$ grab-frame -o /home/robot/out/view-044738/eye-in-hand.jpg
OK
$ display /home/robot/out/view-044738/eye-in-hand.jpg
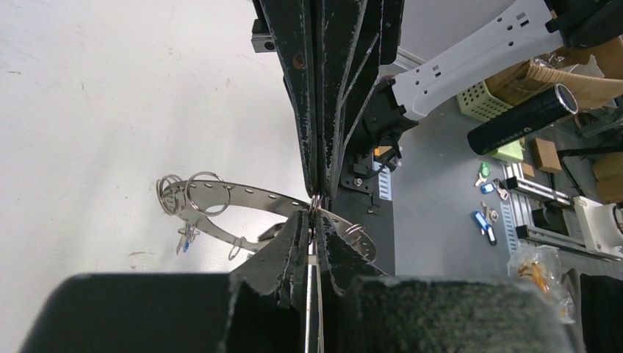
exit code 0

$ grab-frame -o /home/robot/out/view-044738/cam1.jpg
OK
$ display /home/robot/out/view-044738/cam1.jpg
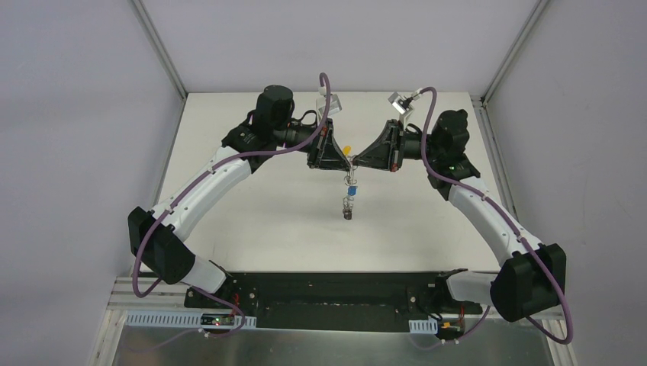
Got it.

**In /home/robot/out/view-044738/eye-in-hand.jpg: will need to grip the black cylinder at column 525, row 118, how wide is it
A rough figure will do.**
Approximately 0.07 m.

